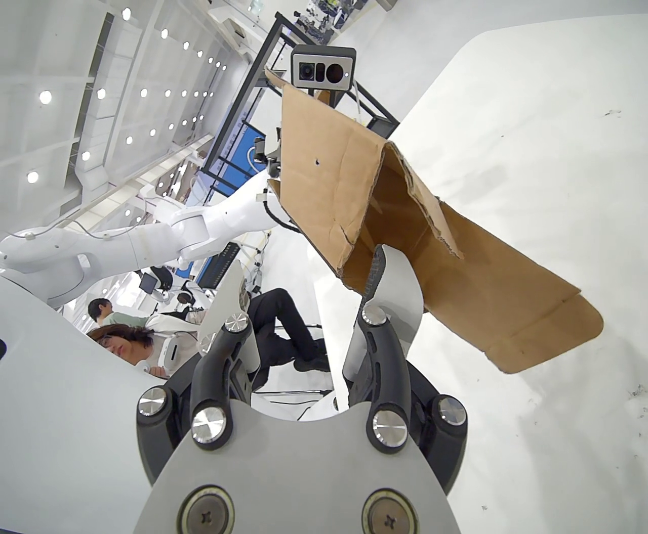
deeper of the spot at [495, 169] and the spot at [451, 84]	the spot at [451, 84]
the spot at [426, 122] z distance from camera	46.9 cm
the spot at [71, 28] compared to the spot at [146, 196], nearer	the spot at [71, 28]
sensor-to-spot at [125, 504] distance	25.9 cm
